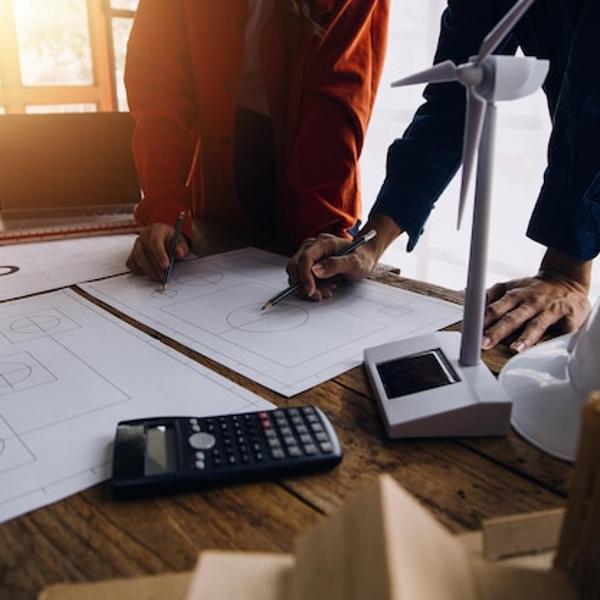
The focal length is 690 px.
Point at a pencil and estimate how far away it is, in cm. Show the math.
Position in the image: (300, 284)
Endpoints: (262, 310), (374, 230)
Span in the image = √((374 − 262)² + (310 − 230)²) = 138 px
Physical span ≈ 16.1 cm
Depth = focal length × physical span ÷ span in the image = 690 × 16.1 ÷ 138 = 80.5 cm
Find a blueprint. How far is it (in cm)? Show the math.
Position in the image: (276, 331)
Endpoints: (81, 285), (458, 320)
Span in the image = √((458 − 81)² + (320 − 285)²) = 379 px
Physical span ≈ 39.5 cm
Depth = focal length × physical span ÷ span in the image = 690 × 39.5 ÷ 379 = 71.9 cm
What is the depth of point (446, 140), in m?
0.86
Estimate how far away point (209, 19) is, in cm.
102.5
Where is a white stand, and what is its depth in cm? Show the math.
Position in the image: (443, 400)
Endpoints: (364, 367), (510, 419)
Span in the image = √((510 − 364)² + (419 − 367)²) = 155 px
Physical span ≈ 11.4 cm
Depth = focal length × physical span ÷ span in the image = 690 × 11.4 ÷ 155 = 50.7 cm
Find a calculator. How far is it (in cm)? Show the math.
Position in the image: (220, 449)
Endpoints: (114, 461), (335, 438)
Span in the image = √((335 − 114)² + (461 − 438)²) = 222 px
Physical span ≈ 15.5 cm
Depth = focal length × physical span ÷ span in the image = 690 × 15.5 ÷ 222 = 48.2 cm
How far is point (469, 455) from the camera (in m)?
0.49
